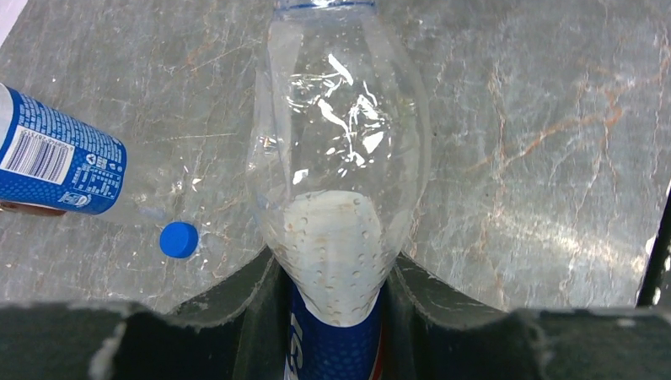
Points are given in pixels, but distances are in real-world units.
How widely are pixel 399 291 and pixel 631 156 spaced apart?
0.23 m

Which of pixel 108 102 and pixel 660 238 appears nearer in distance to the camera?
pixel 660 238

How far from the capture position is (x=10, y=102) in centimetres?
19.8

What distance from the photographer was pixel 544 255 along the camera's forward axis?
9.13 inches

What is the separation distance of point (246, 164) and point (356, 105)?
24.4cm

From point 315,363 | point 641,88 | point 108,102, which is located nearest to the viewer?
point 315,363

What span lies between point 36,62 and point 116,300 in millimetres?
319

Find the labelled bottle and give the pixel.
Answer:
(339,156)

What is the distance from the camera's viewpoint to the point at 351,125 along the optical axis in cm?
8.4

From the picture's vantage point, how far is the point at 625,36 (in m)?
0.25

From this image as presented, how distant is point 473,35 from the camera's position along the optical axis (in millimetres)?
284

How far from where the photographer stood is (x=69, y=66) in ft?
1.36

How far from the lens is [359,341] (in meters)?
0.09

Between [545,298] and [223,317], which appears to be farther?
[545,298]

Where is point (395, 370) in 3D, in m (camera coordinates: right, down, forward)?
(0.015, 0.046, 0.092)

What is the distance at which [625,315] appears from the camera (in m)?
0.03

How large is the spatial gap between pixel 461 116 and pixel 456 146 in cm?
2.4

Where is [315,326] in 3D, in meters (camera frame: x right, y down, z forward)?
(-0.005, 0.034, 0.092)
